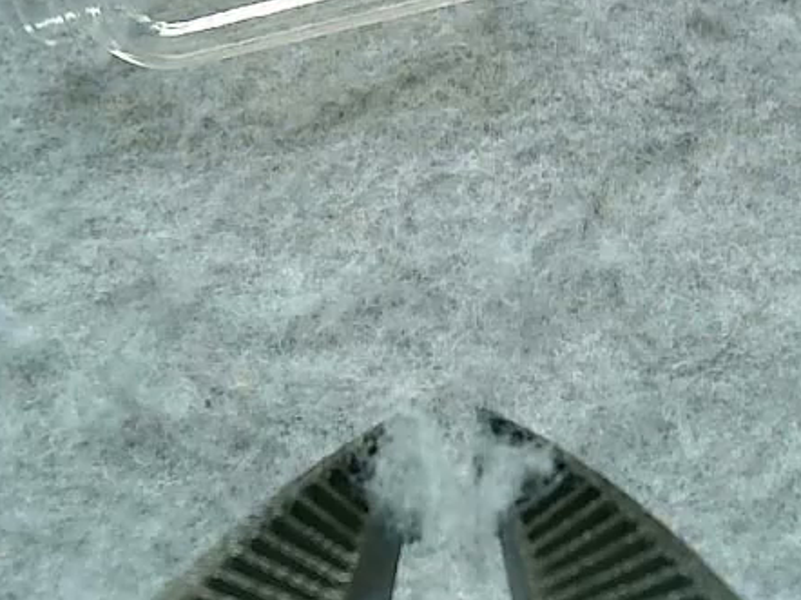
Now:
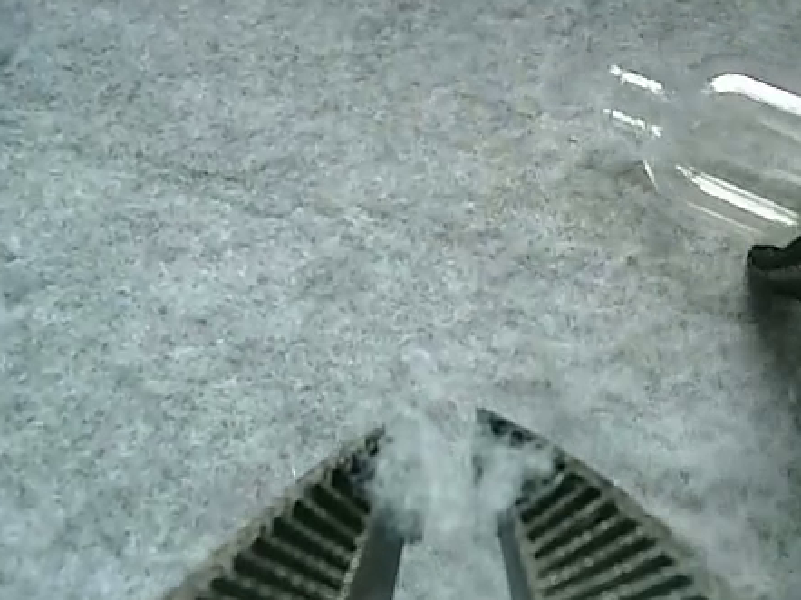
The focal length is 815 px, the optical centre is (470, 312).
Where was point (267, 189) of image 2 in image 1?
out of view
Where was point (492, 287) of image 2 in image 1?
[65, 202]
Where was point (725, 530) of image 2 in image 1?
[367, 354]
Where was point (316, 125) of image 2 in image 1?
out of view
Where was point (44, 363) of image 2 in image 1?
out of view
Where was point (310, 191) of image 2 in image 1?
out of view
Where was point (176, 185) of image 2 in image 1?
out of view
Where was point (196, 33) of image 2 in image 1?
out of view
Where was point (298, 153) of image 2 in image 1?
out of view
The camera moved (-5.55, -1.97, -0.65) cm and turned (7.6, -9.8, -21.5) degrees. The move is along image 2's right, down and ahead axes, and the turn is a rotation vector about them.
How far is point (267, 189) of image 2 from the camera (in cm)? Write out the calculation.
Match in image 1: out of view, so can't triangulate
Depth by eye ~ 23.3 cm
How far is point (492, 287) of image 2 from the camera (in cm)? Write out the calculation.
Match in image 1: (65, 202)
Lens distortion: small
Corrected for the turn = (65, 202) rotated by (-7.6, 9.8, 21.5) degrees = (272, 207)
Disparity in x = 272 - 492 = -220 px
Pixels from centre = 272 - 470 = -198 px
Depth = (focal length * move right - pixels from centre * move ahead) / disparity = (815 * (-5.55) - (-198) * (-0.65)) / (-220) = (-4523.25 - 128.7) / (-220) = -4651.95 / (-220) = 21.1 cm
